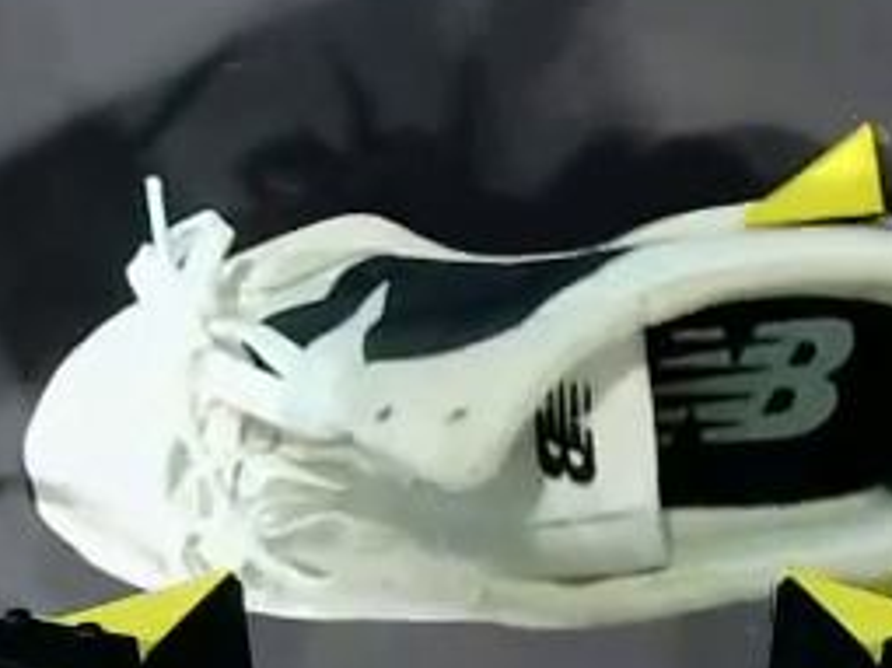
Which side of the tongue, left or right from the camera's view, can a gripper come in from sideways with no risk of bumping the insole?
left
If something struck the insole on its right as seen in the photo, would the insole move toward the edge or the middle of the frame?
the middle
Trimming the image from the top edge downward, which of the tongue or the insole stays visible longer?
the tongue
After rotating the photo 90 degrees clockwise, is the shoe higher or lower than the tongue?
higher
